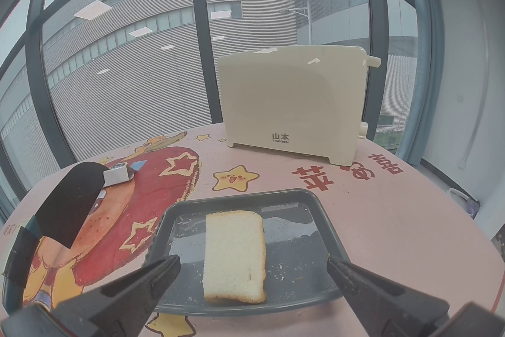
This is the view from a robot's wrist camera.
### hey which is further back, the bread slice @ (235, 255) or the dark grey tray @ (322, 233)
dark grey tray

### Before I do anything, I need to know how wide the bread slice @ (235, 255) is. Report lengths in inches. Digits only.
1.6

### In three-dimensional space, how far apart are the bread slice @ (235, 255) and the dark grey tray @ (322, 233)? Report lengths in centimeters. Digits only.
7.8

